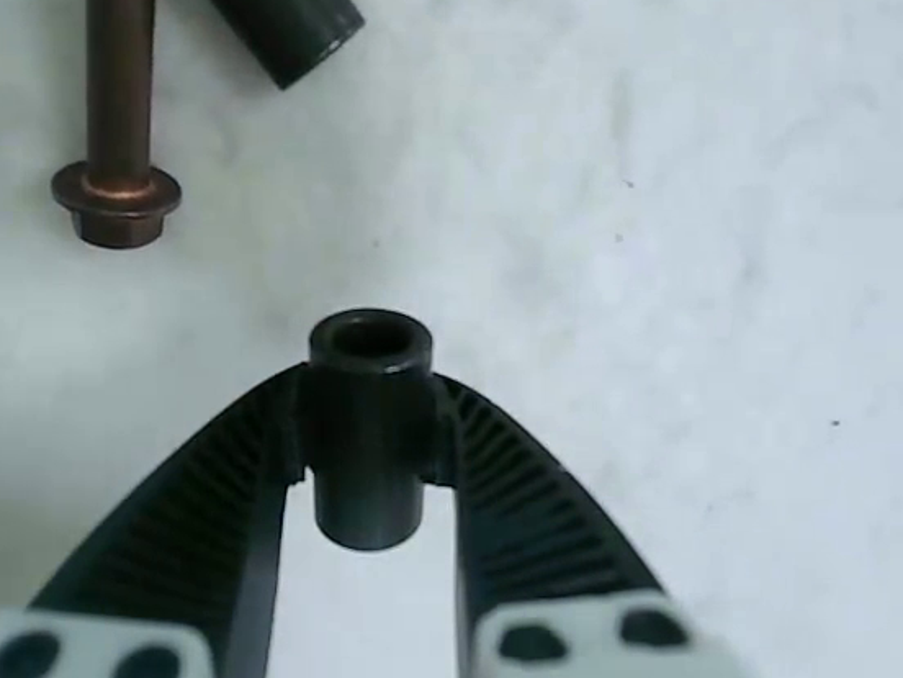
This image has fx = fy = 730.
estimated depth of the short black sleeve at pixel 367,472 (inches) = 4.8
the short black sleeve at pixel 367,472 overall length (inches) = 1.6
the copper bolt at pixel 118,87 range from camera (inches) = 4.7
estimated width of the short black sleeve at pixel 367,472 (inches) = 1.0
